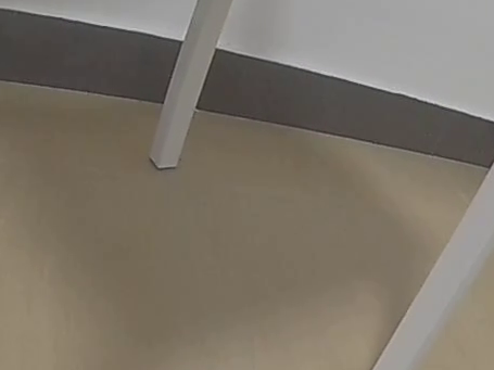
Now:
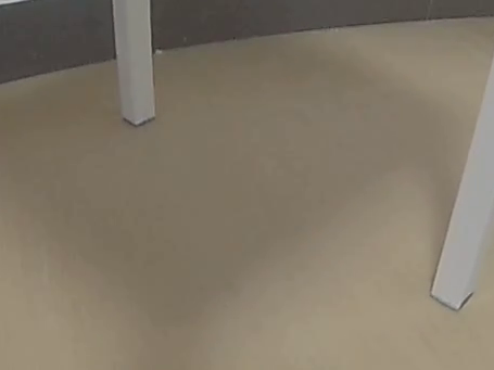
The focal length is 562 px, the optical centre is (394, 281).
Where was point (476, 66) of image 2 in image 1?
[454, 207]
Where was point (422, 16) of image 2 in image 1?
[427, 151]
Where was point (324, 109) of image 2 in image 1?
[318, 207]
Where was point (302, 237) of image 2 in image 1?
[269, 310]
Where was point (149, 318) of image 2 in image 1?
[125, 335]
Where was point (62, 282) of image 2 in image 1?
[60, 280]
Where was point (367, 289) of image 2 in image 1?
[310, 369]
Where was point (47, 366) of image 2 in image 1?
[28, 344]
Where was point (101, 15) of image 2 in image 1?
[161, 62]
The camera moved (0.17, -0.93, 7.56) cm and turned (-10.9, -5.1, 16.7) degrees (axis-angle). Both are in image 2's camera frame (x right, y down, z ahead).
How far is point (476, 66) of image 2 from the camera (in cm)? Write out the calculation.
Match in image 1: (454, 207)
Lens distortion: too large to triangulate
Depth by eye ≈ 74.3 cm
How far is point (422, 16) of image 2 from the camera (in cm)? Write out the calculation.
Match in image 1: (427, 151)
Lens distortion: too large to triangulate
Depth by eye ≈ 83.5 cm
